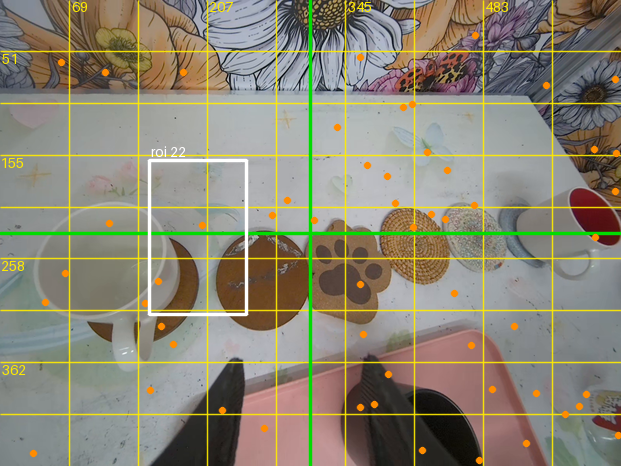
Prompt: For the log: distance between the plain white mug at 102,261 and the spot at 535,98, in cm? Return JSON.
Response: {"answer_cm": 89.2}

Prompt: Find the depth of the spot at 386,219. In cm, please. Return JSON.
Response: {"answer_cm": 38.6}

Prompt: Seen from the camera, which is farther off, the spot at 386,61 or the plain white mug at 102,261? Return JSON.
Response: {"answer": "spot at 386,61"}

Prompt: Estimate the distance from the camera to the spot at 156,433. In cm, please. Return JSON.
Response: {"answer_cm": 24.5}

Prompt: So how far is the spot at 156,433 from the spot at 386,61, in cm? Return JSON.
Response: {"answer_cm": 58.2}

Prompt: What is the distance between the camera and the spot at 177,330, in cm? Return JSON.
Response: {"answer_cm": 27.8}

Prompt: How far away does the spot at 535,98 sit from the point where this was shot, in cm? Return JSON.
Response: {"answer_cm": 63.1}

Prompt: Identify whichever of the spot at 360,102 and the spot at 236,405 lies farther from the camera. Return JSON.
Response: {"answer": "spot at 360,102"}

